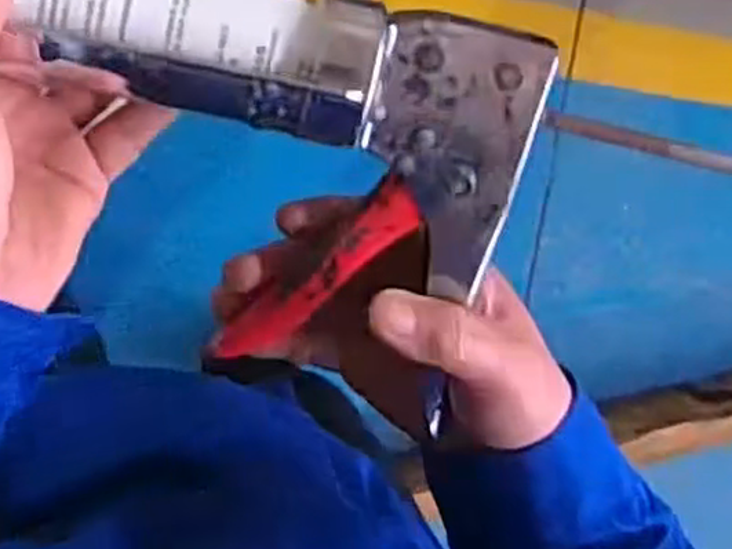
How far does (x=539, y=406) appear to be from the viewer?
40.2cm

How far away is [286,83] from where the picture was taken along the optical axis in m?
0.335

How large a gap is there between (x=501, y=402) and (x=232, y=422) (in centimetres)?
27.3

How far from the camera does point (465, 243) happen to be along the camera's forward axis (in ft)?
1.242

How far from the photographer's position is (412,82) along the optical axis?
1.149ft

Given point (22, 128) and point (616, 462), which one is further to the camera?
point (616, 462)

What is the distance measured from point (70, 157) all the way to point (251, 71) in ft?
0.287

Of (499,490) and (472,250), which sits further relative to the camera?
(499,490)

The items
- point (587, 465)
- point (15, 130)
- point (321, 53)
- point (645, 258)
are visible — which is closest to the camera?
point (321, 53)

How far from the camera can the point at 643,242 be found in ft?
5.086

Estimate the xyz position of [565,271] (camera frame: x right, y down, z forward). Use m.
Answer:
(0.304, -0.007, 1.519)

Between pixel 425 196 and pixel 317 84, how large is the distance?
0.207ft

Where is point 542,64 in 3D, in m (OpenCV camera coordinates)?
(0.062, -0.075, 0.346)

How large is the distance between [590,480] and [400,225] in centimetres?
14.1

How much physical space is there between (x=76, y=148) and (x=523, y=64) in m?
0.172

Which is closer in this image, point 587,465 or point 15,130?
point 15,130

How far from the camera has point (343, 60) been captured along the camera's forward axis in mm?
336

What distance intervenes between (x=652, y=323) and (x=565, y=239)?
0.205 metres

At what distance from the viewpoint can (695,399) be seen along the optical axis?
161.4 centimetres

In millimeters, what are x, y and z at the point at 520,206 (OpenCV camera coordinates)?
(231, -104, 1487)

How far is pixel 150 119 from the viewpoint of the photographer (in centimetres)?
38.1

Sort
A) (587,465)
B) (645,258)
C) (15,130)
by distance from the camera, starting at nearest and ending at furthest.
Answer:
(15,130) → (587,465) → (645,258)

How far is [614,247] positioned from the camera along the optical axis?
153.8cm
